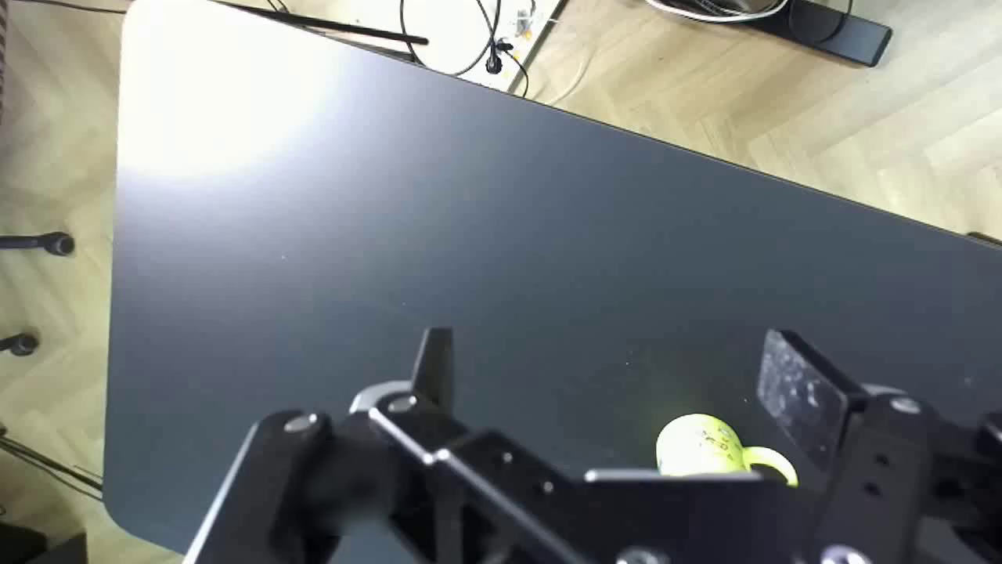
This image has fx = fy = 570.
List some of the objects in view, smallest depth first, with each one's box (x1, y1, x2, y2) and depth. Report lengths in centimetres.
- yellow mug: [656, 414, 798, 486], 54.2 cm
- black metal stand base: [746, 0, 892, 67], 110.1 cm
- black metal stand base: [0, 232, 75, 256], 158.3 cm
- black metal stand base: [0, 333, 39, 356], 173.2 cm

